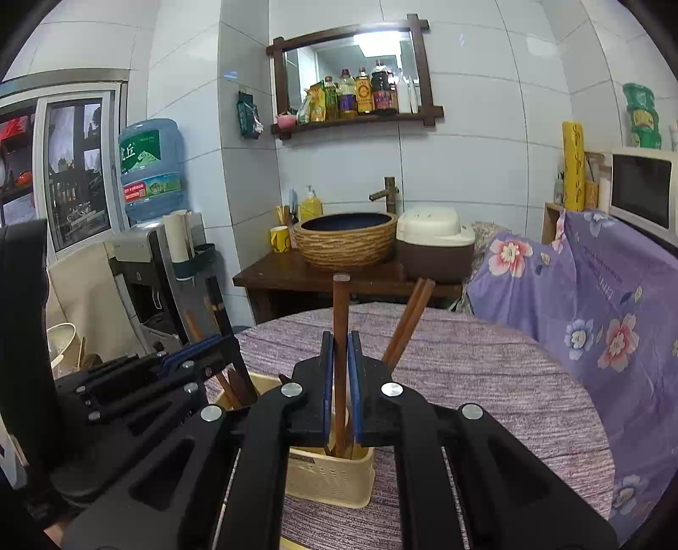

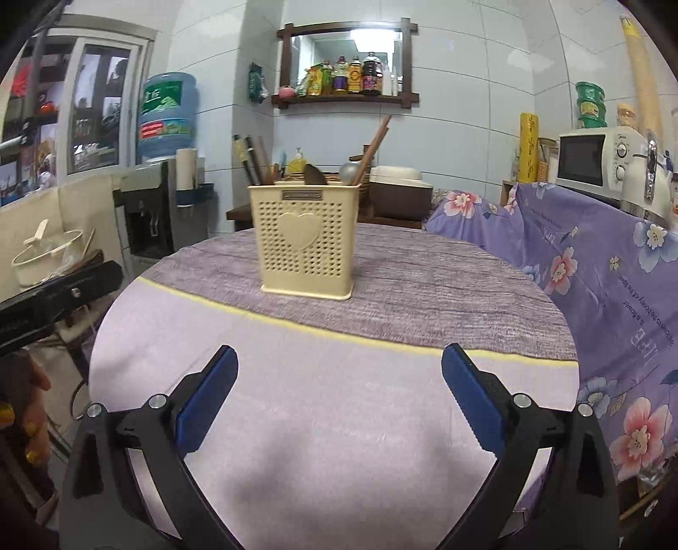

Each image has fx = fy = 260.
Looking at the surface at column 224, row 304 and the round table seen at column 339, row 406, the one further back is the surface at column 224, row 304.
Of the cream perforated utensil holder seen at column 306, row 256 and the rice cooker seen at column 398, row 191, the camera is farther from the rice cooker.
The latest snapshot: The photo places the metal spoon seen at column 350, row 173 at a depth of thirty-four centimetres.
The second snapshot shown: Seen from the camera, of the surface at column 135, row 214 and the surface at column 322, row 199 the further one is the surface at column 135, row 214.
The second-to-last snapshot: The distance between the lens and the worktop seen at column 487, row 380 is thirty-five centimetres.
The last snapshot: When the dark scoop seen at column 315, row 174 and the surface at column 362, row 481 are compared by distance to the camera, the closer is the surface at column 362, row 481.
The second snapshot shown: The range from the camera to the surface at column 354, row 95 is one hundred six centimetres.
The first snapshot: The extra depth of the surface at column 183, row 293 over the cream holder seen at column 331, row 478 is sixty-nine centimetres.
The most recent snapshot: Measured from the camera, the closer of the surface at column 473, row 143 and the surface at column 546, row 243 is the surface at column 546, row 243.
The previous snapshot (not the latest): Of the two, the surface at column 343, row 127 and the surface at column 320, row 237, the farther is the surface at column 343, row 127.
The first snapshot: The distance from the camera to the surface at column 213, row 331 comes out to one hundred three centimetres.
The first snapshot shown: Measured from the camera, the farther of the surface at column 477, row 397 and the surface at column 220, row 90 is the surface at column 220, row 90.
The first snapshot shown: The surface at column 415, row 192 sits one hundred seven centimetres from the camera.
